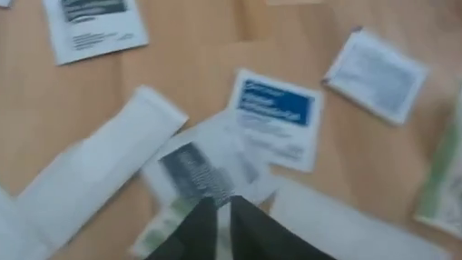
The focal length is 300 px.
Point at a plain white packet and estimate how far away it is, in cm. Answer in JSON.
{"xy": [68, 192], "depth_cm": 13.9}
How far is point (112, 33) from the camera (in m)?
0.170
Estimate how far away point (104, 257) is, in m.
0.133
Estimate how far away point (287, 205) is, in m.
0.145
